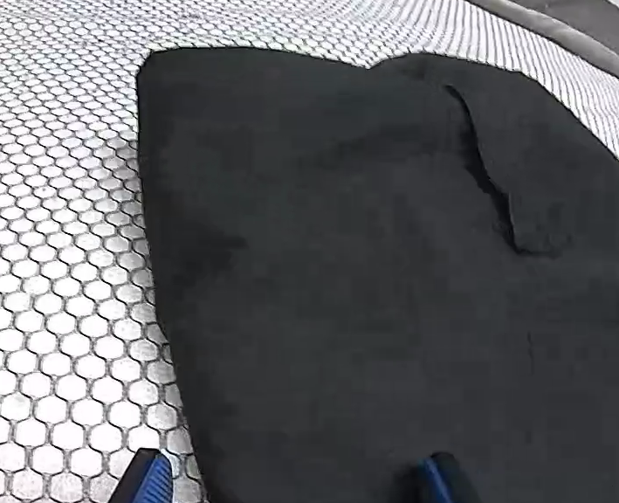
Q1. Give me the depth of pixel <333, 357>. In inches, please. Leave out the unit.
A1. 5.4

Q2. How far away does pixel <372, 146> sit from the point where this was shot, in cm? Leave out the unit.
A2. 19.3

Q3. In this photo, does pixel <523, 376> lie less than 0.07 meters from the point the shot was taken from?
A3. Nope

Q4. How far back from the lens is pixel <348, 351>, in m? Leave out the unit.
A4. 0.139

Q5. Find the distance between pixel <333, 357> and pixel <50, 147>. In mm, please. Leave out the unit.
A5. 140

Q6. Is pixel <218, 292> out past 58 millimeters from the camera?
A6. Yep

